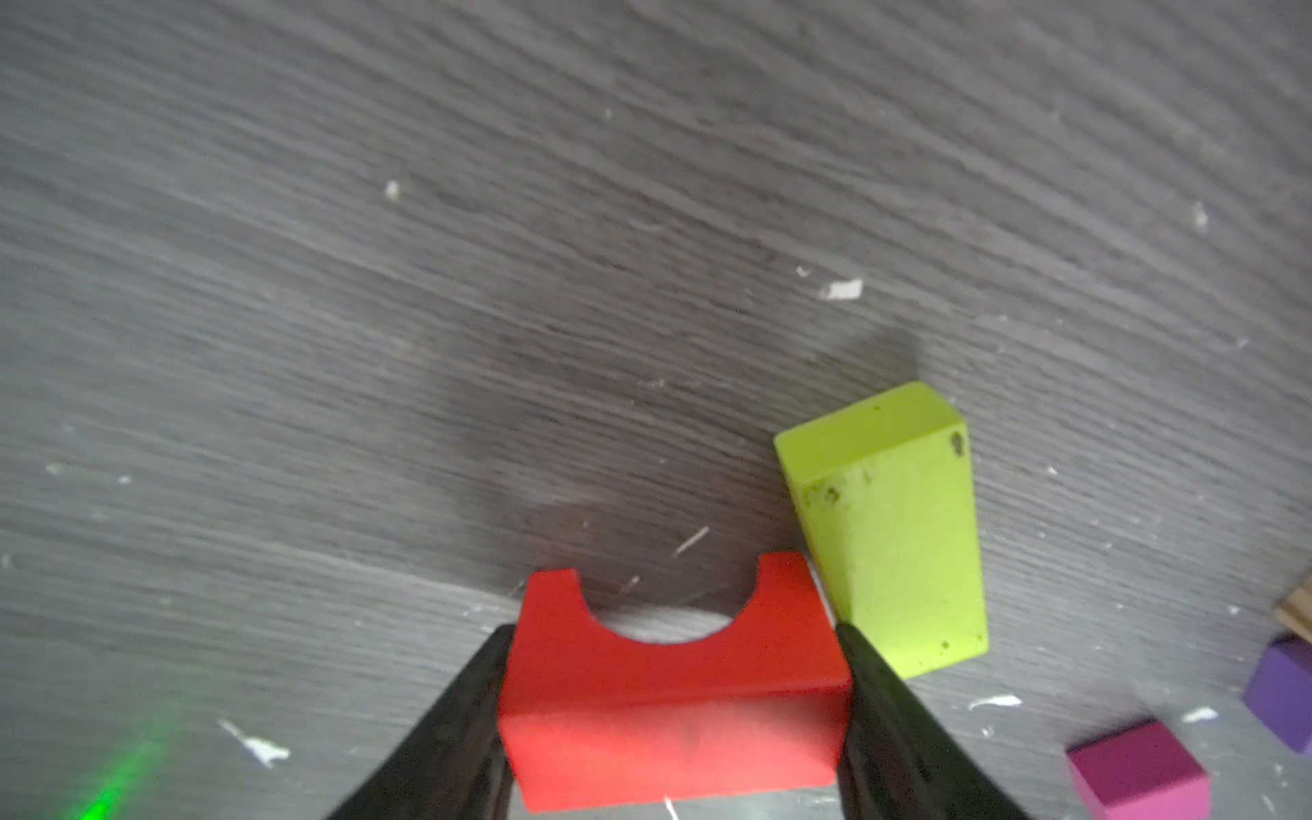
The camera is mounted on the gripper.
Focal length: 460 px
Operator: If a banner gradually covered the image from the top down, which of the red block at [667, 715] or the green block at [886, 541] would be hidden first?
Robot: the green block
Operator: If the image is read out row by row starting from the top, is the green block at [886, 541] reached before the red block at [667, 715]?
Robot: yes
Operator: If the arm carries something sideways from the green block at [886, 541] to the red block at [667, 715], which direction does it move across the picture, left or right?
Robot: left
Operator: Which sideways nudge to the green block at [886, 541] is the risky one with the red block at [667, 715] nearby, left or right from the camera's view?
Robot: left
